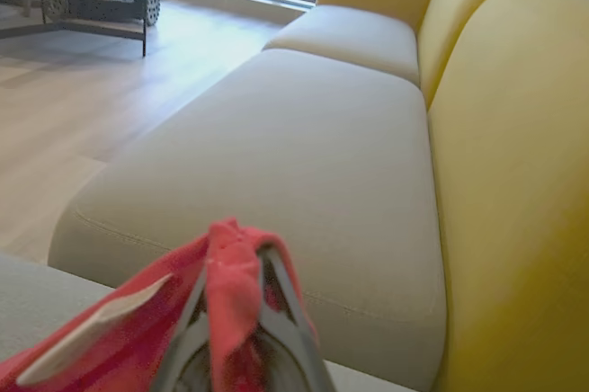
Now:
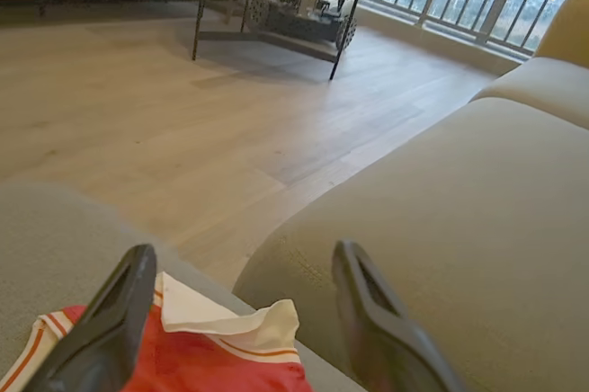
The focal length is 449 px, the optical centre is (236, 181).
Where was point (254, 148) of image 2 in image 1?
[74, 136]
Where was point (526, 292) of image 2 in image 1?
[271, 195]
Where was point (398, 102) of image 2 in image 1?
[209, 65]
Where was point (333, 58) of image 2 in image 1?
[140, 36]
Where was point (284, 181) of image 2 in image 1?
[108, 160]
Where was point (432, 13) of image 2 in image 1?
out of view
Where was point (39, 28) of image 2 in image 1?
out of view
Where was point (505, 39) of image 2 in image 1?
out of view
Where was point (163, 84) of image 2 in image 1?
out of view
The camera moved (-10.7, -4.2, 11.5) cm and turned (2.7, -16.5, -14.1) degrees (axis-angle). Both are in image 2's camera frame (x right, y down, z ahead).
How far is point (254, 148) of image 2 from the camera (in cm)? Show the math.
In image 1: (74, 136)
Lens distortion: small
Without the rotation = (74, 136) rotated by (-2.7, 16.5, 14.1) degrees = (221, 139)
Shift in x = 221 − 254 = -33 px
Pixels from centre = 221 − 236 = -15 px
Depth = (focal length × move right − pixels from centre × move ahead) ÷ shift = (449 × (-10.7) − (-15) × 11.5) ÷ (-33) = (-4804.3 − (-172.5)) ÷ (-33) = -4631.8 ÷ (-33) = 140.4 cm
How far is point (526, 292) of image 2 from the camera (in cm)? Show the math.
In image 1: (271, 195)
Lens distortion: small
Without the rotation = (271, 195) rotated by (-2.7, 16.5, 14.1) degrees = (399, 243)
Shift in x = 399 − 526 = -127 px
Pixels from centre = 399 − 236 = 163 px
Depth = (focal length × move right − pixels from centre × move ahead) ÷ shift = (449 × (-10.7) − 163 × 11.5) ÷ (-127) = (-4804.3 − 1874.5) ÷ (-127) = -6678.8 ÷ (-127) = 52.6 cm
